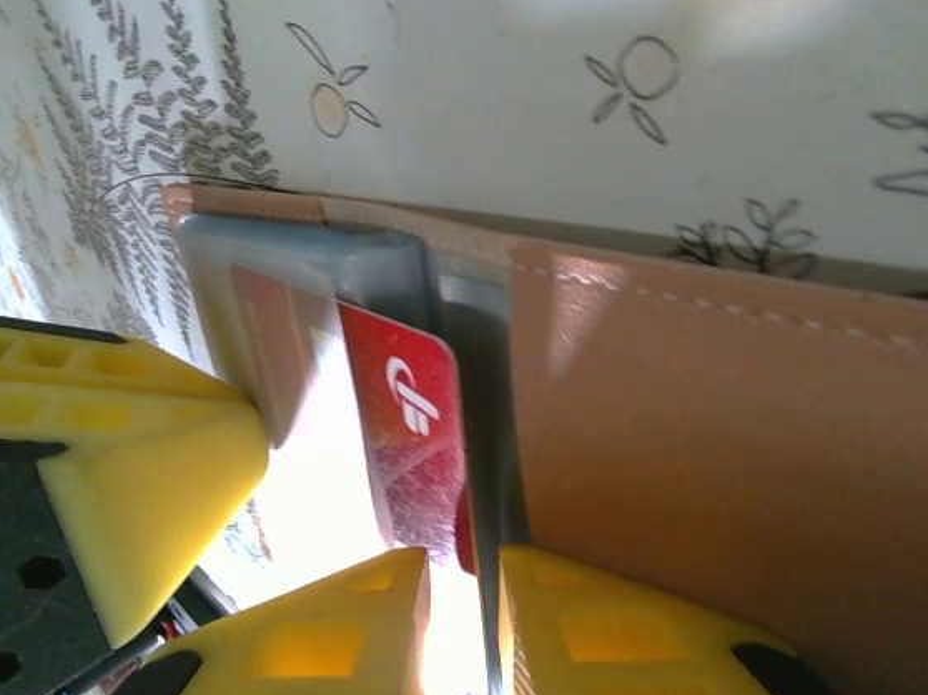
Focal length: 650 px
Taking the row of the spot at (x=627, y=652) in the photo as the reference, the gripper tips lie above it.
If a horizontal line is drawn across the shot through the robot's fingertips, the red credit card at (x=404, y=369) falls above it.
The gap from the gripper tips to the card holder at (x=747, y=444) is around 48 millimetres.
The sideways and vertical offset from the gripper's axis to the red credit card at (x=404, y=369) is 8 millimetres left and 31 millimetres up.
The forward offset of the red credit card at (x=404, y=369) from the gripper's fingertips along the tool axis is 5 millimetres.
